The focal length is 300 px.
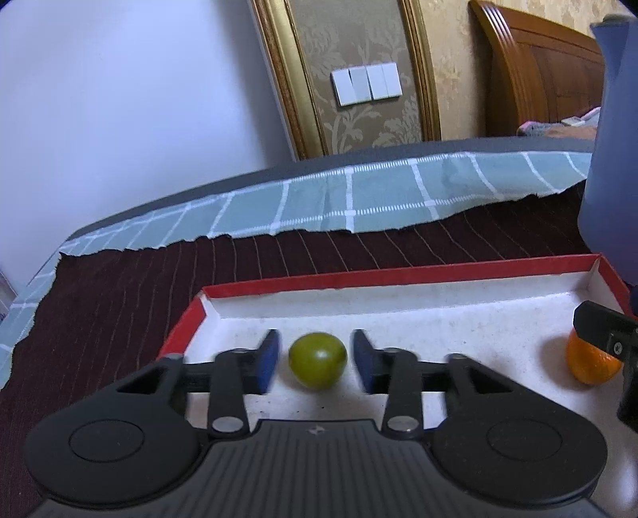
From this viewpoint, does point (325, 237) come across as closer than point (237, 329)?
No

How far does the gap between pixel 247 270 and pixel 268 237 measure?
49mm

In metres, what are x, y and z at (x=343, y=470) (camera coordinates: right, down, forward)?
(0.005, 0.039, 0.047)

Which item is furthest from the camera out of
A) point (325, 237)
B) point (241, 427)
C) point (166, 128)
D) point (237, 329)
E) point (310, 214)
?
point (166, 128)

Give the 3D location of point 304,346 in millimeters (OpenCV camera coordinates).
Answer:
(-6, 42, 150)

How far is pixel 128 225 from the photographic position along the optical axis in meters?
0.50

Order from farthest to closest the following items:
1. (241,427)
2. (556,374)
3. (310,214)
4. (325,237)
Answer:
(310,214) → (325,237) → (556,374) → (241,427)

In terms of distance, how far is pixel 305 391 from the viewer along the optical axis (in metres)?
0.17

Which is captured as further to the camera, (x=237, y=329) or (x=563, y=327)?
(x=237, y=329)

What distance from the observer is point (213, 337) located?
218 millimetres

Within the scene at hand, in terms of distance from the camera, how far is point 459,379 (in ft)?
0.25

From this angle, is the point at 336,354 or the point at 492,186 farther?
the point at 492,186

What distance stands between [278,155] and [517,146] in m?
0.60

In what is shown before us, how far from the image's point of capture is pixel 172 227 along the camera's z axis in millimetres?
425

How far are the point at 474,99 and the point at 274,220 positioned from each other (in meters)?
0.82

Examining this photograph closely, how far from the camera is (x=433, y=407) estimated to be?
13.9 centimetres

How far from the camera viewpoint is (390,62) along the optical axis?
0.61 m

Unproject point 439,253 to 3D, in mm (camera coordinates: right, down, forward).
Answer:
(106, -10, 243)

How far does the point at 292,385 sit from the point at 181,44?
808 millimetres

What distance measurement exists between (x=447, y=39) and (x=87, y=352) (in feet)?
3.46

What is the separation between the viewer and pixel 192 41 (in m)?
0.55

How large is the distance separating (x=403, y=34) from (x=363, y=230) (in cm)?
63.6

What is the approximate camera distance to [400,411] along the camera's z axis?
0.07m
